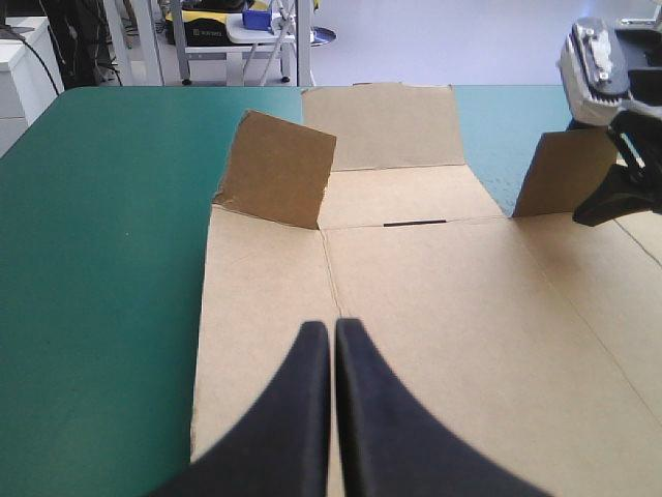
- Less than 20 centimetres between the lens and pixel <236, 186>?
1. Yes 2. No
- 2
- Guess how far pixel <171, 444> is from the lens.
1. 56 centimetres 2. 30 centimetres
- 2
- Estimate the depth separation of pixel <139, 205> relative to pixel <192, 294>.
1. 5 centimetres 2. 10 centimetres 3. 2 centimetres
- 2
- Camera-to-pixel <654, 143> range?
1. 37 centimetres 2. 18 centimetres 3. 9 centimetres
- 1
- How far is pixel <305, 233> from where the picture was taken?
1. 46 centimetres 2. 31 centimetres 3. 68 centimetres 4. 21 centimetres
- 1
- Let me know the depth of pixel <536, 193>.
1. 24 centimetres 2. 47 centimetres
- 2
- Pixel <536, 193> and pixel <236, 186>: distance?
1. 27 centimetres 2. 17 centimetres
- 1
